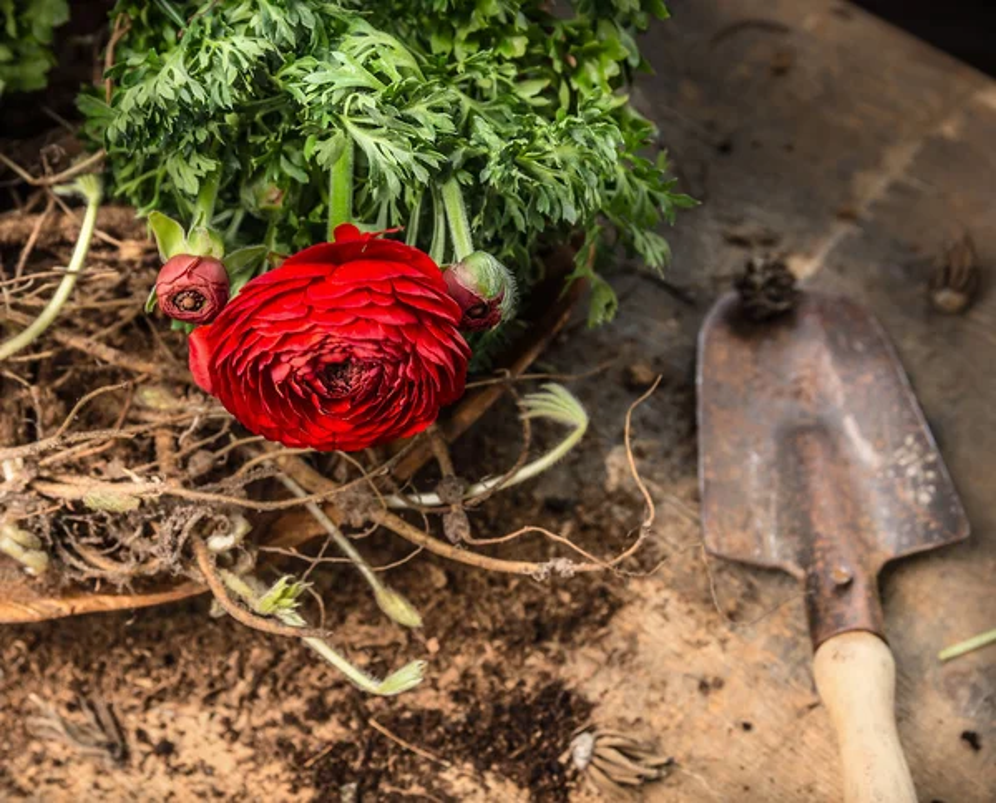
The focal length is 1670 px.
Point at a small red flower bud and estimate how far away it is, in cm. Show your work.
Position in the image: (482, 291)
Edge pixels: (470, 254), (492, 327)
Span in pixels = √((492 - 470)² + (327 - 254)²) = 76 px
True span ≈ 1.9 cm
Depth = focal length · true span / span in pixels = 1670 · 1.9 / 76 = 41.8 cm
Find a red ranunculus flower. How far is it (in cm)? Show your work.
Position in the image: (336, 347)
Edge pixels: (196, 374), (458, 321)
Span in pixels = √((458 - 196)² + (374 - 321)²) = 267 px
True span ≈ 6.6 cm
Depth = focal length · true span / span in pixels = 1670 · 6.6 / 267 = 41.3 cm
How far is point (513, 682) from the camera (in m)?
0.520
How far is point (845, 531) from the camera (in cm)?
53.3
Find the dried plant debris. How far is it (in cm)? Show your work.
Position in the image: (82, 732)
Edge pixels: (32, 717), (126, 742)
Span in pixels = √((126 - 32)² + (742 - 717)²) = 97 px
True span ≈ 3.0 cm
Depth = focal length · true span / span in pixels = 1670 · 3.0 / 97 = 51.6 cm
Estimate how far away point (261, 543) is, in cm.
49.7
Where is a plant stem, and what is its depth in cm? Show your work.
Position in the image: (495, 480)
Edge pixels: (392, 508), (586, 430)
Span in pixels = √((586 - 392)² + (508 - 430)²) = 209 px
True span ≈ 6.3 cm
Depth = focal length · true span / span in pixels = 1670 · 6.3 / 209 = 50.3 cm
